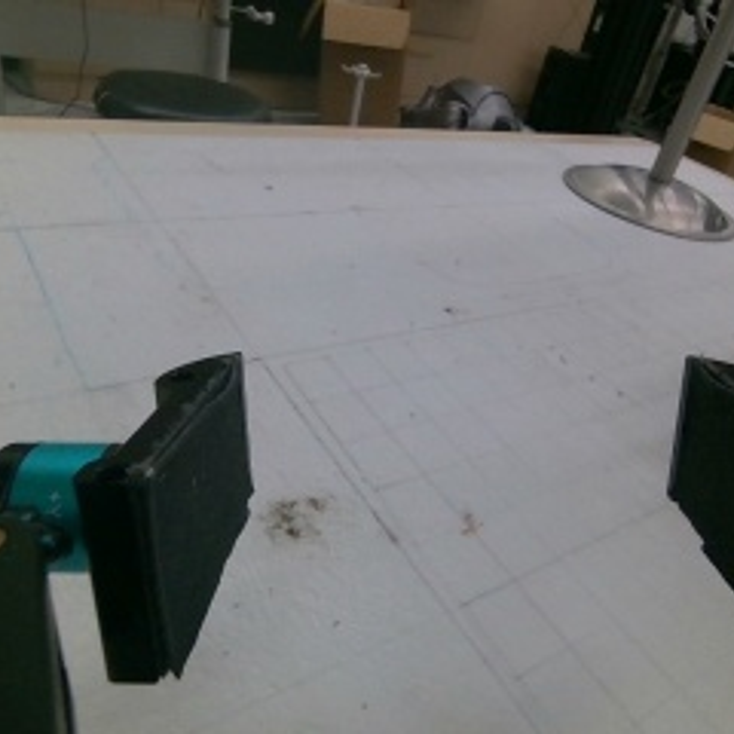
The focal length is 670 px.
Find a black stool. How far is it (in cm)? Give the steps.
Location: (139, 96)
Edges: (96, 96), (255, 96)
Span in pixels = 255 - 96 = 159 px
Physical span ≈ 29.7 cm
Distance = focal length * physical span / span in pixels = 670 * 29.7 / 159 = 125.2 cm
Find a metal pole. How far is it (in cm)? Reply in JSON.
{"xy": [695, 87], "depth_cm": 50.6}
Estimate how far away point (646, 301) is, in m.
0.388
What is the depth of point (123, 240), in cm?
31.7
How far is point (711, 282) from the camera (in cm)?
43.4
